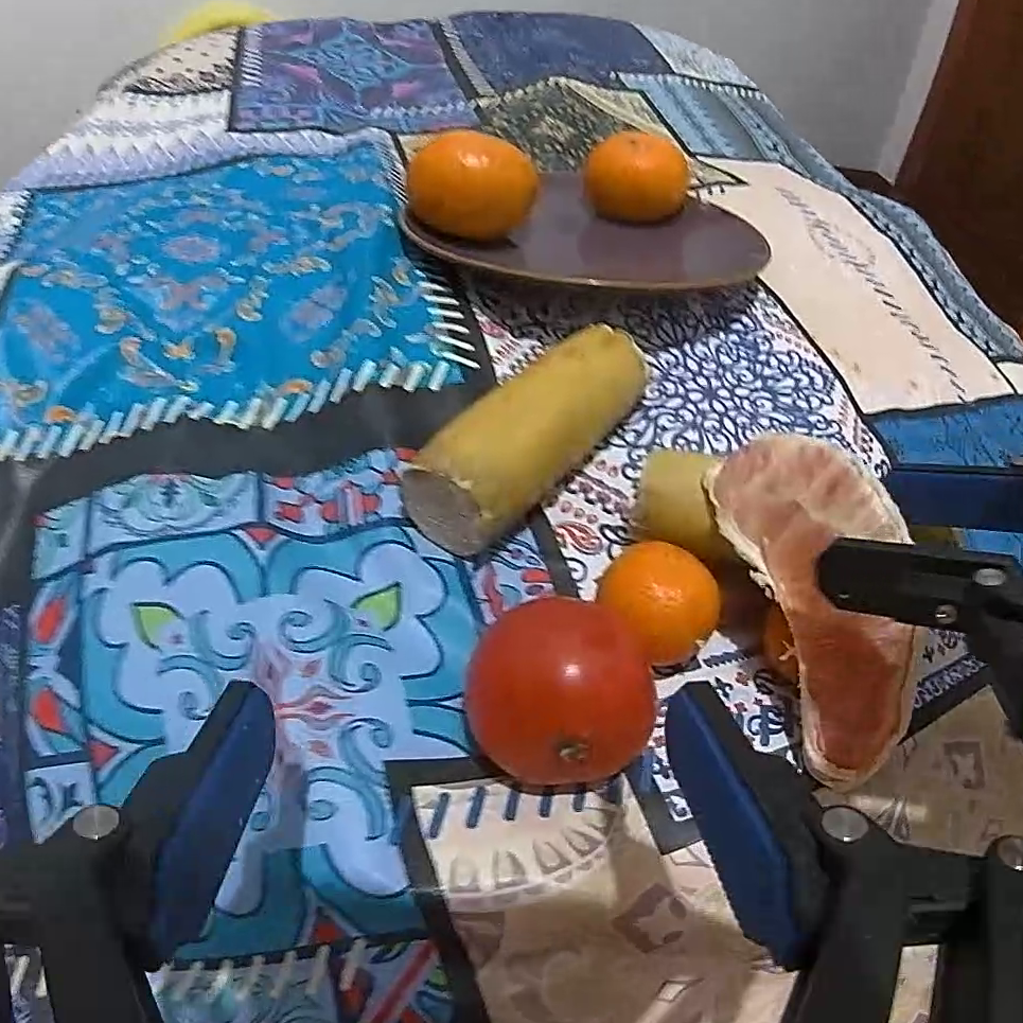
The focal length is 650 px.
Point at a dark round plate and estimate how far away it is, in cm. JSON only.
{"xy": [703, 246], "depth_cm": 32.2}
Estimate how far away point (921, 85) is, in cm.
139.0
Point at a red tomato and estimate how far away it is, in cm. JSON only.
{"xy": [562, 701], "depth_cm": 14.3}
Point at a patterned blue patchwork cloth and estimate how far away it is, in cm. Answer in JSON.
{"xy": [102, 476], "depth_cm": 21.5}
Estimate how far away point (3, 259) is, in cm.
28.8
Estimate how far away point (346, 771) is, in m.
0.154
